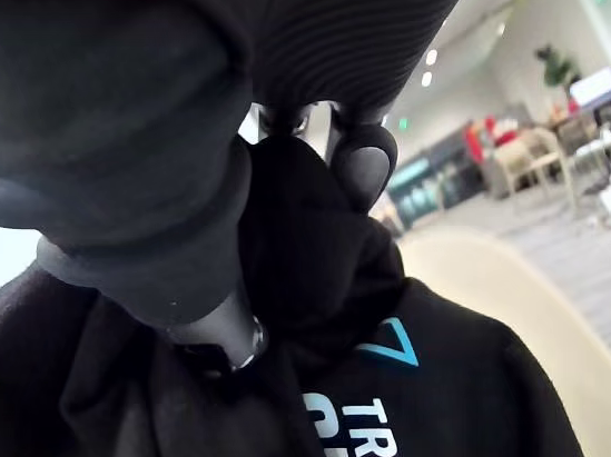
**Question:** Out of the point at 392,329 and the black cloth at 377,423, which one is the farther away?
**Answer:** The point at 392,329 is the farther one.

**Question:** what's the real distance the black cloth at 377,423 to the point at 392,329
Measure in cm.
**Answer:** Straight line: 4.1 centimetres.

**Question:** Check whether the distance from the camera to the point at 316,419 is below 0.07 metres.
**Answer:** No.

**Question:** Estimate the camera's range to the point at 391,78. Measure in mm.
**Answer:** The point at 391,78 sits about 92 millimetres away.

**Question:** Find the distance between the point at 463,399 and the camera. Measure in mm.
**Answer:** Close to 138 millimetres.

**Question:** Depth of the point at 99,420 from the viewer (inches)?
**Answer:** The depth is 3.6 inches.

